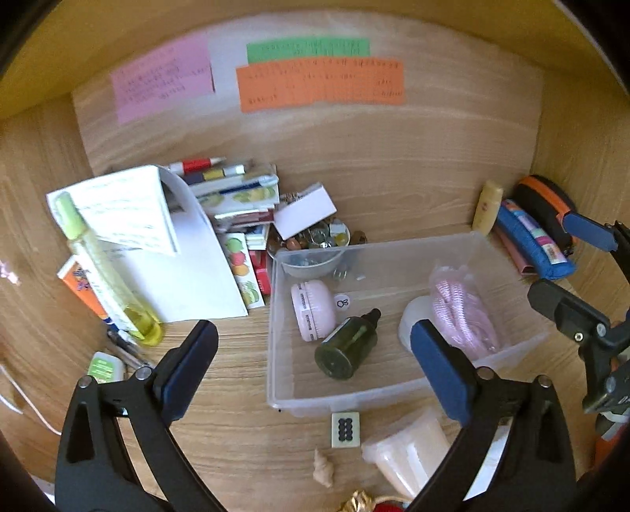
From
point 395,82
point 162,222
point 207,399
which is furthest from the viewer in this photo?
point 395,82

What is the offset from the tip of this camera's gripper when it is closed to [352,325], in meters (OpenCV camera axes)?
(0.035, 0.030, 0.085)

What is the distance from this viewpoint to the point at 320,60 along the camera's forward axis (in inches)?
8.57

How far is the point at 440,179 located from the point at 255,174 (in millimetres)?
283

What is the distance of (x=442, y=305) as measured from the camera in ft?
0.626

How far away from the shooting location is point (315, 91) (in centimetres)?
24.5

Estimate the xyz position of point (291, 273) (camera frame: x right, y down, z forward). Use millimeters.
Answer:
(-27, 22, 278)

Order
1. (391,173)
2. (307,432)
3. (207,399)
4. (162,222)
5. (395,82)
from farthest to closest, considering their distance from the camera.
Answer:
1. (391,173)
2. (395,82)
3. (207,399)
4. (307,432)
5. (162,222)

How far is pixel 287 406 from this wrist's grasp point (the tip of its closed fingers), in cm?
7.2

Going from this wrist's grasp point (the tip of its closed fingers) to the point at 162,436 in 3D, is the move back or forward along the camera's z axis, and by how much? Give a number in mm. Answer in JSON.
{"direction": "back", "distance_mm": 92}

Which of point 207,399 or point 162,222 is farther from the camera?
point 207,399

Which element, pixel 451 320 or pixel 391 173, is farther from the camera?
pixel 391 173

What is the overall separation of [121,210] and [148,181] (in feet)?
0.159

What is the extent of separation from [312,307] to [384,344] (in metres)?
0.097

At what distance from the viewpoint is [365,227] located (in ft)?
1.249

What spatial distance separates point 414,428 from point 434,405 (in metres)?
0.086

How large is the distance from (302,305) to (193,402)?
0.164 meters

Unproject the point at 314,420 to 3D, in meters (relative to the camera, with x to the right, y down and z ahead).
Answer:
(0.000, 0.156, 0.190)

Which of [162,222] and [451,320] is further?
[451,320]

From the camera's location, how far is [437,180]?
0.341 metres

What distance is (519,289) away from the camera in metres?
0.194

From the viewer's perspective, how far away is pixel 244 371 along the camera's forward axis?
23.2cm

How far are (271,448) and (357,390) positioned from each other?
0.102m

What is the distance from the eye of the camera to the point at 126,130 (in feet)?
0.731

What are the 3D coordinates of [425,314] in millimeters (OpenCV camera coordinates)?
(114, 62, 227)

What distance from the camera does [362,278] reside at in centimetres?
29.7

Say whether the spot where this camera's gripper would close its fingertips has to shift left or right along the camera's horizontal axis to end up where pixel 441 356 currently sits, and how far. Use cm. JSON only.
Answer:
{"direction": "right", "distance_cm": 4.9}
